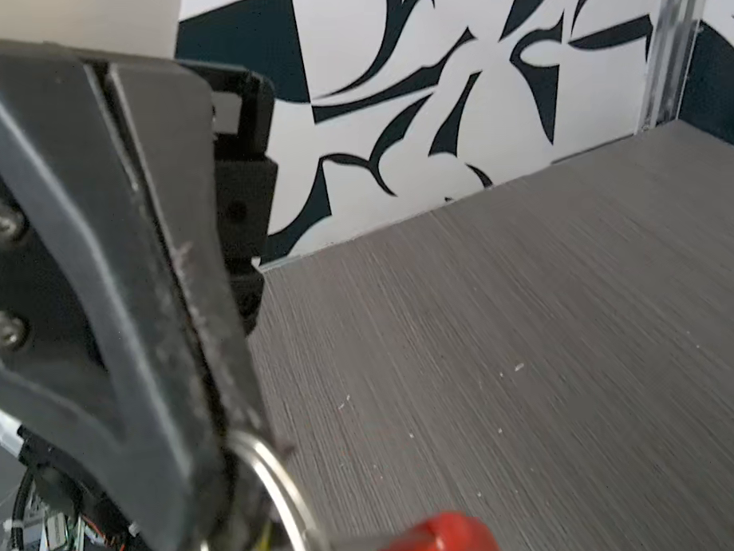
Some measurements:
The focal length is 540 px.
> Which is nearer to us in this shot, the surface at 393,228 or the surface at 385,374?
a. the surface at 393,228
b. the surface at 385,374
b. the surface at 385,374
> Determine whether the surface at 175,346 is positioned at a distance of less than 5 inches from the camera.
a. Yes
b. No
a. Yes
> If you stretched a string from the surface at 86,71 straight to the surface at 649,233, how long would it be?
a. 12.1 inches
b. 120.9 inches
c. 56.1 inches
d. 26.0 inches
d. 26.0 inches
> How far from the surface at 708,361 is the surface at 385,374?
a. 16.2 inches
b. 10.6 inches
b. 10.6 inches
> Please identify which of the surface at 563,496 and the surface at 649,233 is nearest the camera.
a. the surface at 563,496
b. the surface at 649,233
a. the surface at 563,496
